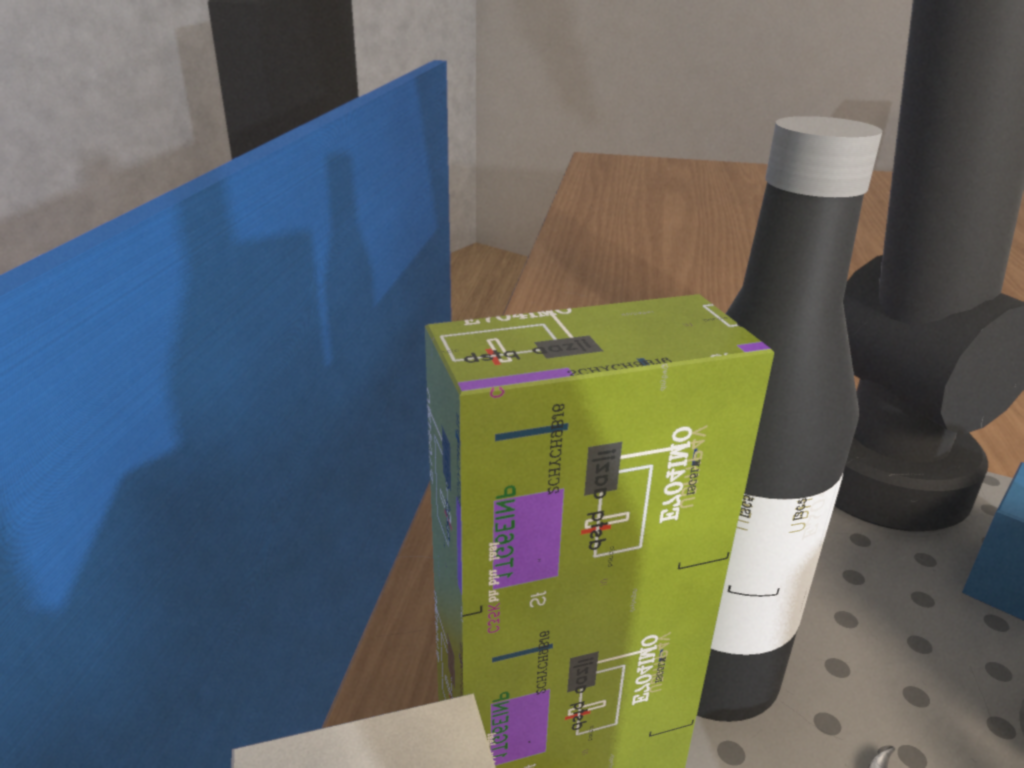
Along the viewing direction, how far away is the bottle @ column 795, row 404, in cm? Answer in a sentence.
The camera's distance to the bottle @ column 795, row 404 comes out to 24.8 cm.

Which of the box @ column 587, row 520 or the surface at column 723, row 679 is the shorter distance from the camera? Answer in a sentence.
In this photo, of the box @ column 587, row 520 and the surface at column 723, row 679, the one closer to the camera is the box @ column 587, row 520.

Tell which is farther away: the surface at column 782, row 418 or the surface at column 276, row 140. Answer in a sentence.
Of the two, the surface at column 782, row 418 and the surface at column 276, row 140, the farther is the surface at column 276, row 140.

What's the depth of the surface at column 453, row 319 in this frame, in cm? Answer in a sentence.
The photo places the surface at column 453, row 319 at a depth of 284.2 cm.

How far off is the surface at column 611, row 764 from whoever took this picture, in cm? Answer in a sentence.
From the viewpoint of this photo, the surface at column 611, row 764 is 28.3 cm away.

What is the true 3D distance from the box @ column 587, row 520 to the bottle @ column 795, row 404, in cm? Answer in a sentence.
The box @ column 587, row 520 and the bottle @ column 795, row 404 are 8.2 cm apart.

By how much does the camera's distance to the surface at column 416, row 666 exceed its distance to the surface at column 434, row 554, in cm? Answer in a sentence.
The surface at column 416, row 666 sits deeper in the scene than the surface at column 434, row 554, by 8.4 cm.

